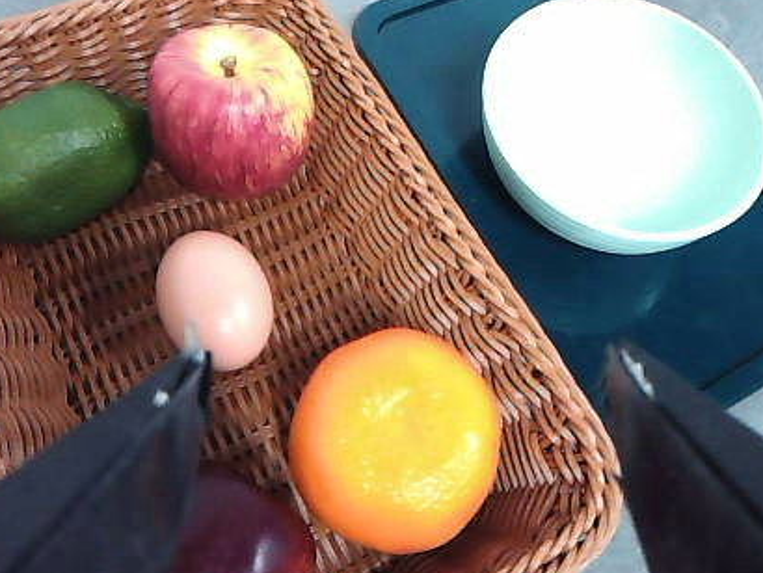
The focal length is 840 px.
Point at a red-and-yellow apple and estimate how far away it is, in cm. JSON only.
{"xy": [229, 108], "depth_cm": 33.9}
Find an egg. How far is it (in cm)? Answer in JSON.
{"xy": [216, 298], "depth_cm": 32.7}
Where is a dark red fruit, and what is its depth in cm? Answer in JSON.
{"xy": [240, 549], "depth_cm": 26.8}
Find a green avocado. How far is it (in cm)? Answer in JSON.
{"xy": [45, 160], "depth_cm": 33.6}
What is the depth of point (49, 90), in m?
0.350
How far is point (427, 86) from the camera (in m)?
0.459
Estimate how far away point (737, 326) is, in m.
0.409
